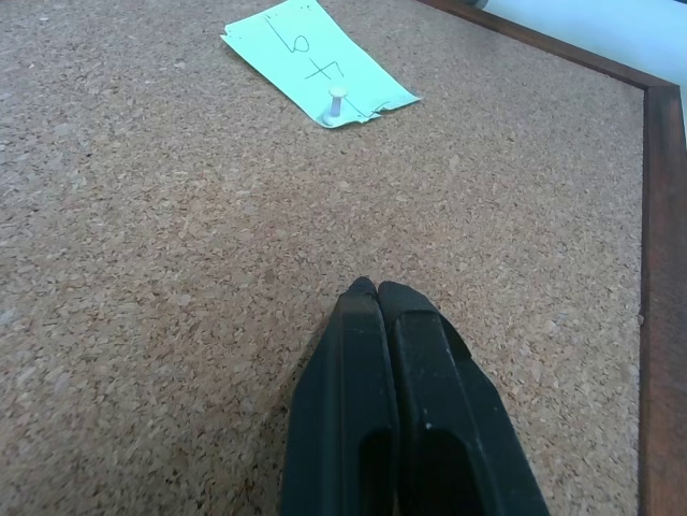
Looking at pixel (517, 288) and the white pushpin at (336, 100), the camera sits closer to pixel (517, 288).
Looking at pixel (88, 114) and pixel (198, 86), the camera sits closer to pixel (88, 114).
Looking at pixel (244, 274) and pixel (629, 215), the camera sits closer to pixel (244, 274).
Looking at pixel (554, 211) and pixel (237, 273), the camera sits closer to pixel (237, 273).
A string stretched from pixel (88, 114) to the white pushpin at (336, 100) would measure 8.1cm.
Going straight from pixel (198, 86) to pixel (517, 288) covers 13.0cm.
